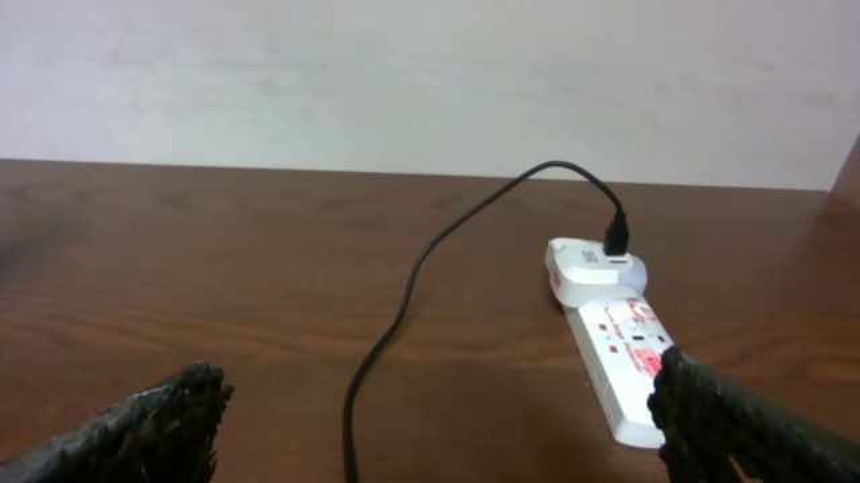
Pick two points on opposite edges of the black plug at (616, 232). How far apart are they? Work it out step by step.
Real size ≈ 3.4 cm
Edge pixels: (616, 213), (616, 255)
Apparent size = 255 − 213 = 42 px
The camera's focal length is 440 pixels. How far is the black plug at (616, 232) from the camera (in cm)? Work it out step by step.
Depth = focal length × real size / apparent size = 440 × 3.4 / 42 = 35.6 cm
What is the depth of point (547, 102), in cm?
56.9
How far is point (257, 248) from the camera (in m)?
0.44
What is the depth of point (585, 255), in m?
0.34
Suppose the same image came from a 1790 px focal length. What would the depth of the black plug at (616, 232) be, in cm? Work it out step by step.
Depth = focal length × real size / apparent size = 1790 × 3.4 / 42 = 144.9 cm
